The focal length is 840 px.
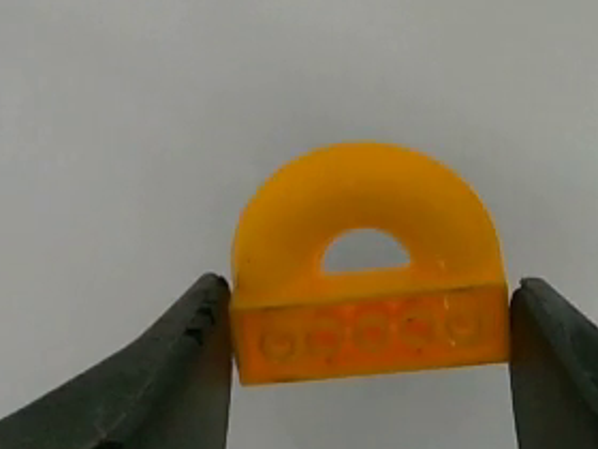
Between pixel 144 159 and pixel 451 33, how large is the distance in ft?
0.416

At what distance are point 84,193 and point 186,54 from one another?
67 mm

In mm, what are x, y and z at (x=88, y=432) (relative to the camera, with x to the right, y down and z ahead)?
(-20, 20, 84)

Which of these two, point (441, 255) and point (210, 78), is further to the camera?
point (210, 78)

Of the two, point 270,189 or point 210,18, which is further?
point 210,18

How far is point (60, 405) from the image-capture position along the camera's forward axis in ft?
0.308

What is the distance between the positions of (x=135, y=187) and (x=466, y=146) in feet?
0.419

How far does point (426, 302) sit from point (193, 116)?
203 millimetres

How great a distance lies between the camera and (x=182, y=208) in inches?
12.75

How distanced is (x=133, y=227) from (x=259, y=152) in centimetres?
5.7

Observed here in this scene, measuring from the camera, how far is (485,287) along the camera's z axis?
139 millimetres

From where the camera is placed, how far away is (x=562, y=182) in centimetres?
28.4

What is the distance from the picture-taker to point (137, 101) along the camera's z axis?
334 mm

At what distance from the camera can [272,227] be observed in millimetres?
144

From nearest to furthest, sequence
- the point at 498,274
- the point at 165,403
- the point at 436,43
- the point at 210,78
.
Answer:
the point at 165,403 < the point at 498,274 < the point at 436,43 < the point at 210,78

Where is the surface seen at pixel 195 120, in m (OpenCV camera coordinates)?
(-0.039, -0.040, 0.326)

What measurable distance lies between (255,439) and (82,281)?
9.0cm

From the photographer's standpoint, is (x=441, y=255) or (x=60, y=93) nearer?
(x=441, y=255)

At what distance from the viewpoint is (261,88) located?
1.047ft

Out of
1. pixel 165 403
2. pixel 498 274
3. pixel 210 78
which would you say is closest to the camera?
pixel 165 403

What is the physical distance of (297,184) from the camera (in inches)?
5.58

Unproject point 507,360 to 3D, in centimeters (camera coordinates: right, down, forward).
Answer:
(3.5, 2.3, 14.0)

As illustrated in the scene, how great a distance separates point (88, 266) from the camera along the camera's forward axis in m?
0.333
